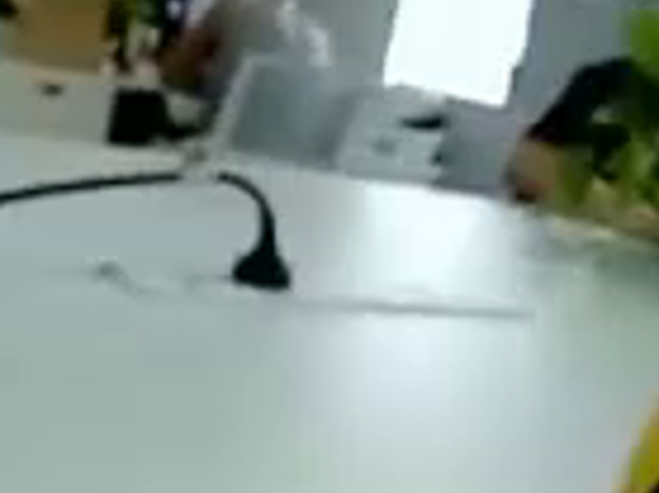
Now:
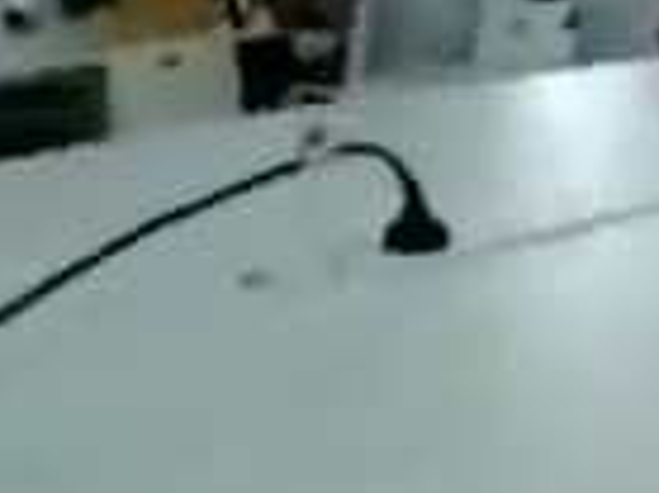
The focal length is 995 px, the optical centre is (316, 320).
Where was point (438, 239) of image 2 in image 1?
[279, 280]
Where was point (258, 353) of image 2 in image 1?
[95, 325]
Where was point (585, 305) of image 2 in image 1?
[400, 362]
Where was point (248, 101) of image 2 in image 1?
[115, 138]
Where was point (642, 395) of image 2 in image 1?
[439, 437]
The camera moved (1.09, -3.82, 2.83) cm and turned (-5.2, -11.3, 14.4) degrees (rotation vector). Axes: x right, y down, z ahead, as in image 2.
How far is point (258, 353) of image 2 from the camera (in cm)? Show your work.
Match in image 1: (95, 325)
Lens distortion: small
Corrected for the turn = (95, 325) rotated by (5.2, 11.3, -14.4) degrees = (289, 266)
Disparity in y = 266 - 353 = -87 px
Pixels from centre = 266 - 320 = -54 px
Depth = (focal length · move down - pixels from centre · move ahead) / disparity = (995 · (-3.82) - (-54) · 2.83) / (-87) = (-3800.9 - (-152.82)) / (-87) = -3648.08 / (-87) = 41.9 cm
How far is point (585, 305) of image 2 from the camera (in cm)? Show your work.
Match in image 1: (400, 362)
Lens distortion: too large to triangulate
Depth by eye ≈ 43.8 cm
